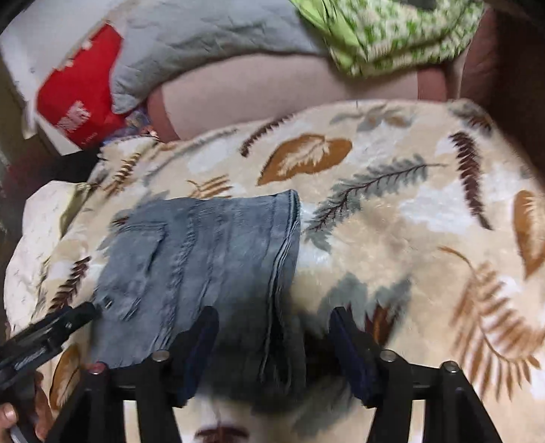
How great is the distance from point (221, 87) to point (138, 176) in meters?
0.296

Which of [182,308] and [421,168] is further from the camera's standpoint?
[421,168]

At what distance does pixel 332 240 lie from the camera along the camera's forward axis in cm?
24.4

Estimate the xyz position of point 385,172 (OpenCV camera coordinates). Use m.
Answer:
(0.158, -0.073, 0.296)

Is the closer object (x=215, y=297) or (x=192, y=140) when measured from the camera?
(x=215, y=297)

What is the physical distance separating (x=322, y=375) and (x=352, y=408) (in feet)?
0.133

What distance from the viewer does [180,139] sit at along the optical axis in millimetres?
572

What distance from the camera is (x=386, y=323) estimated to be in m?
0.173

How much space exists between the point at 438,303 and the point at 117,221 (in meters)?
0.524

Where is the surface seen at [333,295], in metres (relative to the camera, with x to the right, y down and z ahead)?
(0.057, 0.068, 0.201)

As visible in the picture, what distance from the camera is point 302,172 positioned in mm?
338

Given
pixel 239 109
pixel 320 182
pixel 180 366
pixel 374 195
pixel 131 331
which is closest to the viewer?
pixel 180 366

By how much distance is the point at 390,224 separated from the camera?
0.774ft

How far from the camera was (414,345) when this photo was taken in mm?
150

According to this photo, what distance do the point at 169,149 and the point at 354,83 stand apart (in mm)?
483

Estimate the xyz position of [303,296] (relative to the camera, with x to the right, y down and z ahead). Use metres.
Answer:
(0.029, 0.069, 0.206)

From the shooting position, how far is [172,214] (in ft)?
0.873

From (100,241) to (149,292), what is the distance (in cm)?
27.8

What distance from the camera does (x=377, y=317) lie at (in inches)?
7.04

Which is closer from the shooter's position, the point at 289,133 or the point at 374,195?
the point at 374,195

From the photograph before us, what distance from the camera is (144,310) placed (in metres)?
0.182

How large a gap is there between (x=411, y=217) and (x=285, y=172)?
194mm

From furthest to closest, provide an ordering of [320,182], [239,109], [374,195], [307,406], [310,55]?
[239,109]
[310,55]
[320,182]
[374,195]
[307,406]
